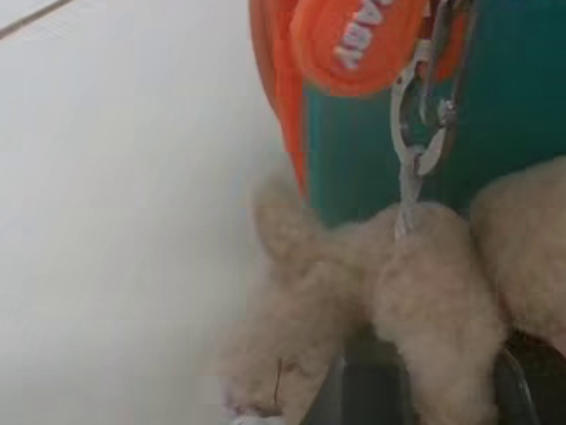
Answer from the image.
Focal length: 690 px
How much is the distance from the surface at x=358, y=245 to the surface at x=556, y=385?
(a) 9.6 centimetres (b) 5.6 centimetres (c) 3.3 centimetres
(c)
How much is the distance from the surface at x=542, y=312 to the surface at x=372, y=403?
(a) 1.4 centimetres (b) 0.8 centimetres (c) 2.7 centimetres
(c)
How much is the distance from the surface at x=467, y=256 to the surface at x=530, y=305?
1.0 centimetres.
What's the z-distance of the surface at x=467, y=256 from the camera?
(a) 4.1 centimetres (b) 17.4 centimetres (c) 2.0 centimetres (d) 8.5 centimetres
(d)
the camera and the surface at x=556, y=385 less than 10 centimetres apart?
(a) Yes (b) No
(a)
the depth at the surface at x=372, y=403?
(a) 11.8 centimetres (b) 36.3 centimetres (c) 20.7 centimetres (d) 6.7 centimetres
(d)
